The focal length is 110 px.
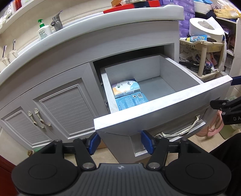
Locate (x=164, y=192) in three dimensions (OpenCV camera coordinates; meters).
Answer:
(0.020, 0.041, 0.038)

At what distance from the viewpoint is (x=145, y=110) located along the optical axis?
13.1cm

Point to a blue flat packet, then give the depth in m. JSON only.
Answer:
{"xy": [131, 101], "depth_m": 0.379}

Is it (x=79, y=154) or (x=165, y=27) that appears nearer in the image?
(x=79, y=154)

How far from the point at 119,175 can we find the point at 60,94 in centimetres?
37.2

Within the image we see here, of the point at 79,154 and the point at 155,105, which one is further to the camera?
the point at 155,105

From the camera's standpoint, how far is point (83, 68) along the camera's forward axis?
0.312 metres

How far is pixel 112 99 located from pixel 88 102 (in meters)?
0.177

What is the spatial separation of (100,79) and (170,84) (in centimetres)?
26.8

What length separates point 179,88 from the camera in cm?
35.5

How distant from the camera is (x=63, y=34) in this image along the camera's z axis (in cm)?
21.3

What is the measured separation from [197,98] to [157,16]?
262 millimetres

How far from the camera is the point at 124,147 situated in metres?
0.173

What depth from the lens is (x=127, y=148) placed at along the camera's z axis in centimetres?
17.8

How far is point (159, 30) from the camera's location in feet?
0.916

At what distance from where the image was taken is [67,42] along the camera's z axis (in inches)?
9.49

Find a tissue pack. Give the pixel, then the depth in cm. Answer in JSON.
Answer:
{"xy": [126, 89], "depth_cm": 39.9}

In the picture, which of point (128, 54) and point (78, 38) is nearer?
point (78, 38)

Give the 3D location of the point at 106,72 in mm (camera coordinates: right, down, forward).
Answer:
(-51, -121, 390)
